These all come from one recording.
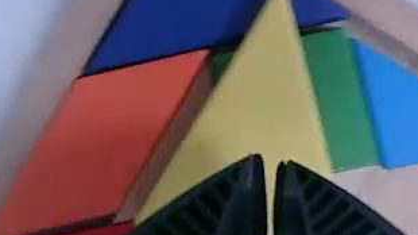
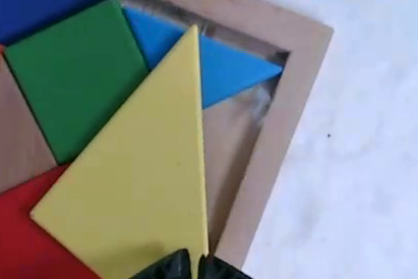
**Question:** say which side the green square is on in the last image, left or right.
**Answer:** Left

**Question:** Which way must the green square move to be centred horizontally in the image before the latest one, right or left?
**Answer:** Left

